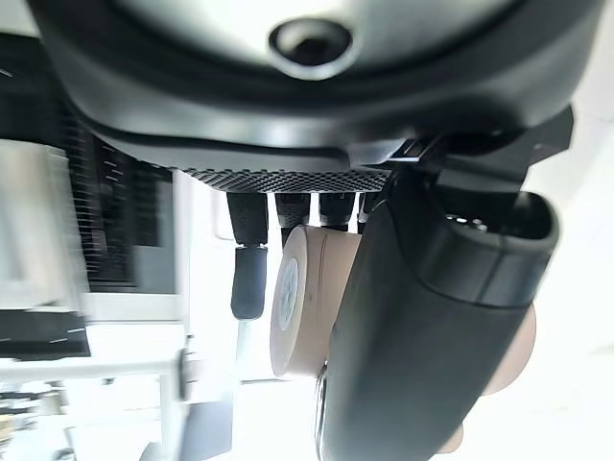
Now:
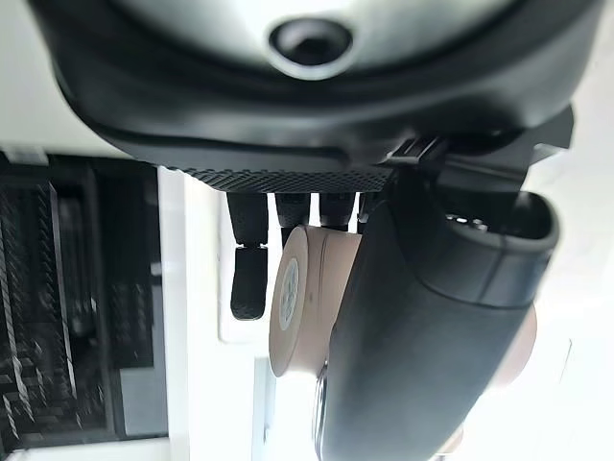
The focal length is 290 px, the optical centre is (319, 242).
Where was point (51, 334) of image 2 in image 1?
[88, 203]
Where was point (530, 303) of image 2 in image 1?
on the gripper
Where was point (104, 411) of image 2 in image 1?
[132, 271]
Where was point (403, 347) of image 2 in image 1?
on the gripper
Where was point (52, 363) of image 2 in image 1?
[90, 227]
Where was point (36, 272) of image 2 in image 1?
[75, 148]
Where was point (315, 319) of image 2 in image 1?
moved
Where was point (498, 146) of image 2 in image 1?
on the gripper
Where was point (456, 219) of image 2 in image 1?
on the gripper
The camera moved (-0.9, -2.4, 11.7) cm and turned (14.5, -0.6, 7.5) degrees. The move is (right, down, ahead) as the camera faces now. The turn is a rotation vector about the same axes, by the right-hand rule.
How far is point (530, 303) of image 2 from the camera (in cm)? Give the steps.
In image 1: it moves with the camera, so can't triangulate
Depth by eye ≈ 5.9 cm
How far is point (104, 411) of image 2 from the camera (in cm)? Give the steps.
In image 1: (132, 271)
Lens distortion: small
Corrected for the turn = (132, 271) rotated by (-14.5, 0.6, -7.5) degrees = (134, 374)
Parallax in y = 374 − 411 = -37 px
Pixels from centre = 374 − 242 = 132 px
Depth = (focal length × move down − pixels from centre × move ahead) / parallax = (290 × (-2.4) − 132 × 11.7) / (-37) = (-696 − 1544.4) / (-37) = -2240.4 / (-37) = 60.6 cm
